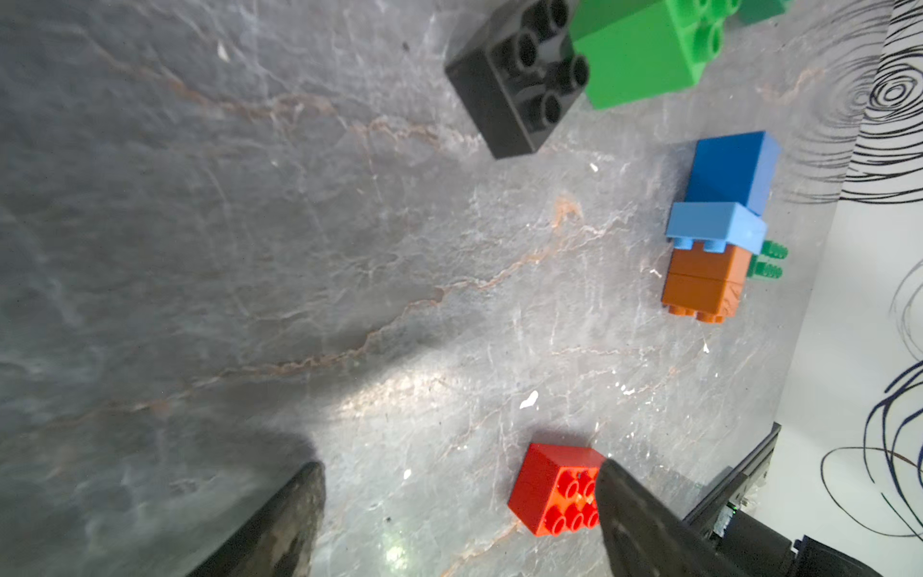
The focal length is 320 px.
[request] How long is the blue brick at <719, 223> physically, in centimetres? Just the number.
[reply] 6.3
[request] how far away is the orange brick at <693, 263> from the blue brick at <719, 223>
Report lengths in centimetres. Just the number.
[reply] 2.9
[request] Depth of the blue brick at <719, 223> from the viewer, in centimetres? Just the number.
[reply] 17.6
